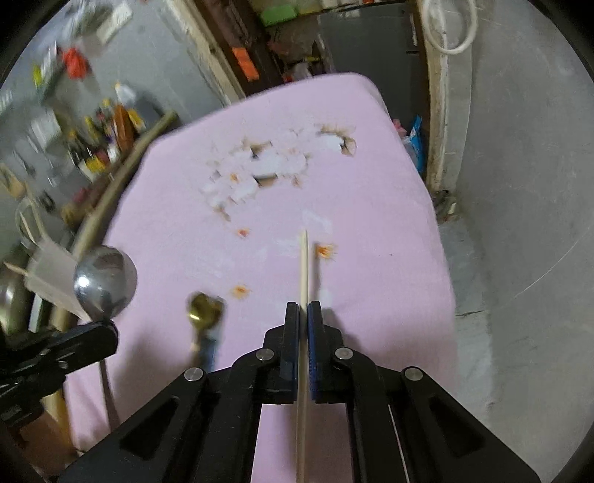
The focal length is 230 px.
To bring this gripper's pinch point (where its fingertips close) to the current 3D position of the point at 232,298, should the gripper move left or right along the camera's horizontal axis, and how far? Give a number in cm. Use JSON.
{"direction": "left", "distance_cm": 4.9}

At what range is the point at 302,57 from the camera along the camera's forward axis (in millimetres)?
1292

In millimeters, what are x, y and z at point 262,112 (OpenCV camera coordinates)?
(-56, -218, 309)

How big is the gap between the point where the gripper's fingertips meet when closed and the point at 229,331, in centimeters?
5.5

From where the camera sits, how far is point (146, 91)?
0.55m

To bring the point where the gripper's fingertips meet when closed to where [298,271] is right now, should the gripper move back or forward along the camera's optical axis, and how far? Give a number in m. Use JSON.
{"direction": "forward", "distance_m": 0.022}

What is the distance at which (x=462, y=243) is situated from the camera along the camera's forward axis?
2.647 ft

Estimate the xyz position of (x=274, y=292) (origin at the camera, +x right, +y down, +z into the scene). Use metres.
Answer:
(-0.016, 0.028, 0.150)

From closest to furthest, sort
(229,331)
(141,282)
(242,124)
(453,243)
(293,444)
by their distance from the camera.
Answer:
(293,444)
(229,331)
(141,282)
(242,124)
(453,243)

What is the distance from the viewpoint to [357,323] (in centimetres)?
12.2

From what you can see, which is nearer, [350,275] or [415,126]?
[350,275]

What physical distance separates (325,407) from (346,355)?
5.4 cm

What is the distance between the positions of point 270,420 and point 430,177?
1116 millimetres

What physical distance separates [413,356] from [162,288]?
8.44 inches

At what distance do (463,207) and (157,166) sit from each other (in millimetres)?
1109

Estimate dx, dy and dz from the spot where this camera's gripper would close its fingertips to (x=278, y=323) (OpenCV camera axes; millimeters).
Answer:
(-14, 9, 9)

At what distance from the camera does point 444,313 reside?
0.363 feet

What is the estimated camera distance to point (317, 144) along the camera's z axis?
22.1cm

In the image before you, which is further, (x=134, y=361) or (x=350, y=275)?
(x=134, y=361)

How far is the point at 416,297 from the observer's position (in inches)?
4.68

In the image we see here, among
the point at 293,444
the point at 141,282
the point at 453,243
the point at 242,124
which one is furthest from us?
the point at 453,243

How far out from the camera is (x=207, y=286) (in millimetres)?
173

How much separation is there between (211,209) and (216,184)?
43 millimetres

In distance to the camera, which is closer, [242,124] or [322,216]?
[322,216]

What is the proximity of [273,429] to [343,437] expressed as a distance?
4.1cm

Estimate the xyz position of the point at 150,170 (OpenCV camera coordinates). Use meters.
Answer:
(-0.291, -0.157, 0.359)

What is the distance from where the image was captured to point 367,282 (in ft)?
0.43
